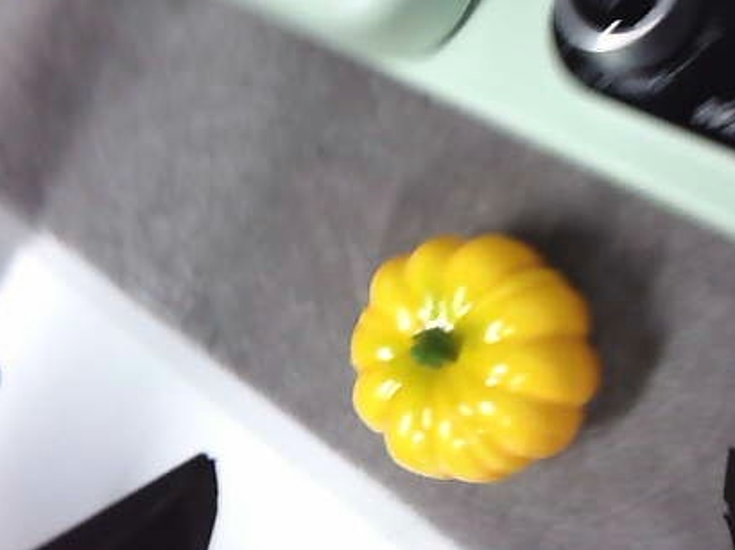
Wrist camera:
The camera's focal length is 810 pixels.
Estimate how much forward motion is left before the fingertips come level with the yellow pumpkin. Roughly is fine. The fingertips would draw level with the yellow pumpkin after a forward move of 0.11m.
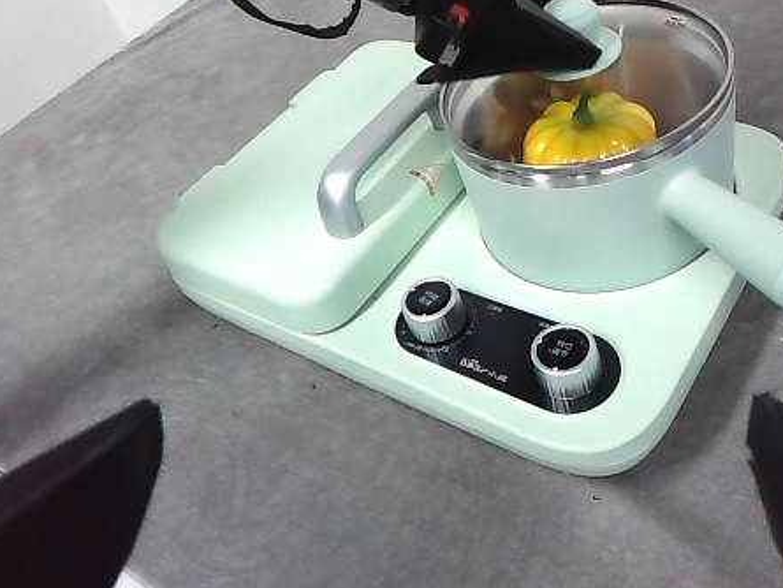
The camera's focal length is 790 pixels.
Estimate how much forward motion is left before the fingertips come level with the yellow pumpkin. Roughly is fine. The fingertips would draw level with the yellow pumpkin after a forward move of 0.34m.
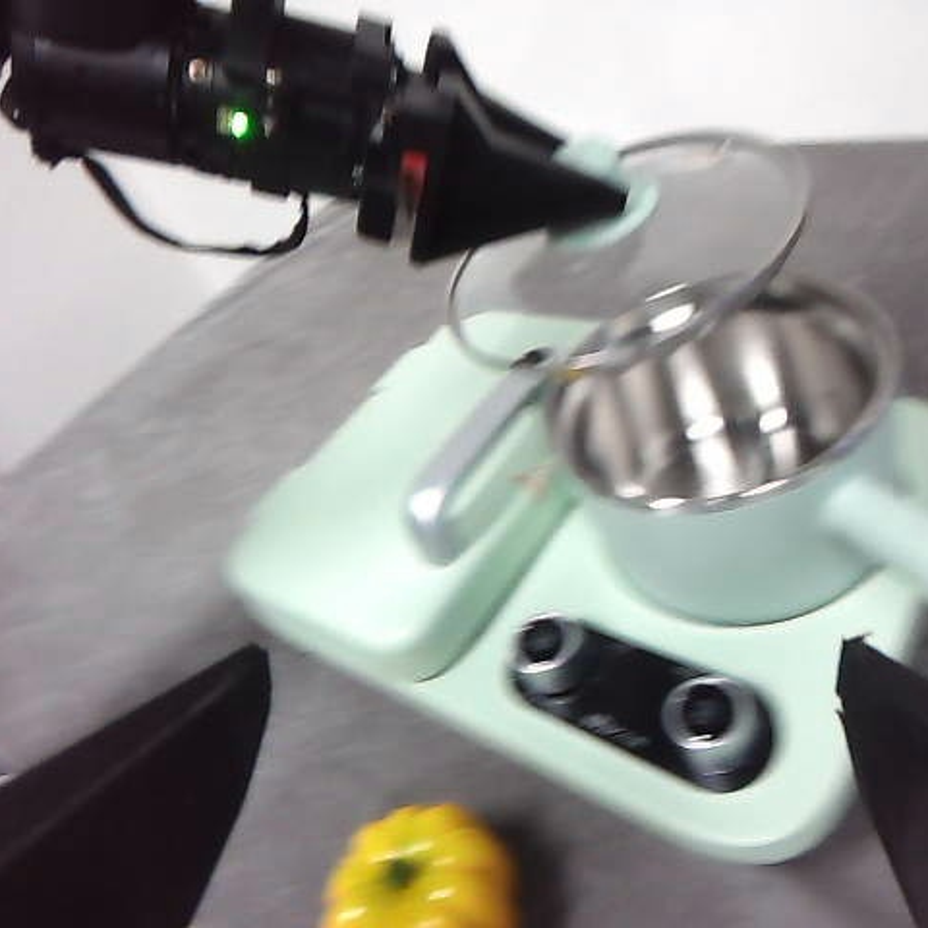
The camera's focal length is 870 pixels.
Estimate how much forward motion is left before the fingertips come level with the yellow pumpkin. Roughly is fine. The fingertips would draw level with the yellow pumpkin after a forward move of 0.18m.
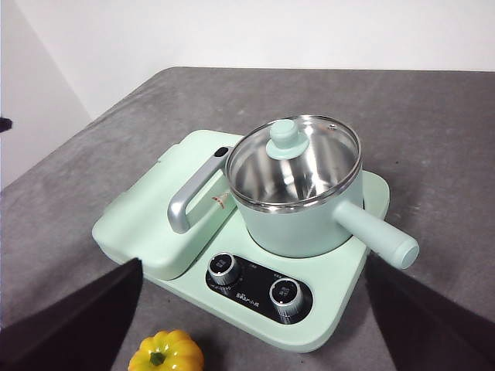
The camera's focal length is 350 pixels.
Estimate how much forward motion is left before the fingertips come level with the lid near 296,161. Roughly is fine. The fingertips would draw level with the lid near 296,161 after a forward move of 0.27m.
